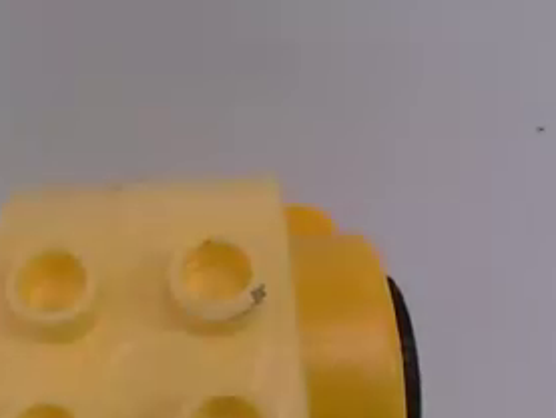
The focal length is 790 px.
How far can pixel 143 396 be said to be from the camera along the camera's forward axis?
0.238ft

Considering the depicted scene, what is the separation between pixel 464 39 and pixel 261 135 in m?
0.044

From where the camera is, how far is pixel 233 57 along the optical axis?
151 millimetres

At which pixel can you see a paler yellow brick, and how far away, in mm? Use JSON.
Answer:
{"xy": [143, 368], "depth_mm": 74}

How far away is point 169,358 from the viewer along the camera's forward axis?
0.075 metres

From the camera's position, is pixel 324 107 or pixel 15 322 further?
pixel 324 107

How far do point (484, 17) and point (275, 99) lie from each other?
0.045m

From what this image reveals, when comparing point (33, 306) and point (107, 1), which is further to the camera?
point (107, 1)

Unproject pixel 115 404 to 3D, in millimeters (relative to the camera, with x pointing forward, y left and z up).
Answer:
(72, 15, -19)

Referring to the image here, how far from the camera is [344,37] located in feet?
0.508

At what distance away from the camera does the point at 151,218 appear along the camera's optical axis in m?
0.083

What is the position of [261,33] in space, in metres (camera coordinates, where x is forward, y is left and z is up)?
(0.154, 0.004, 0.033)

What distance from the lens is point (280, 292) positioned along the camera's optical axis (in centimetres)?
8.0

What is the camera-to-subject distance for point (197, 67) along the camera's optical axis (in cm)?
14.9

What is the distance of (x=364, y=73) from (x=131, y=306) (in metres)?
0.085

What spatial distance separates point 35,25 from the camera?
0.504 ft
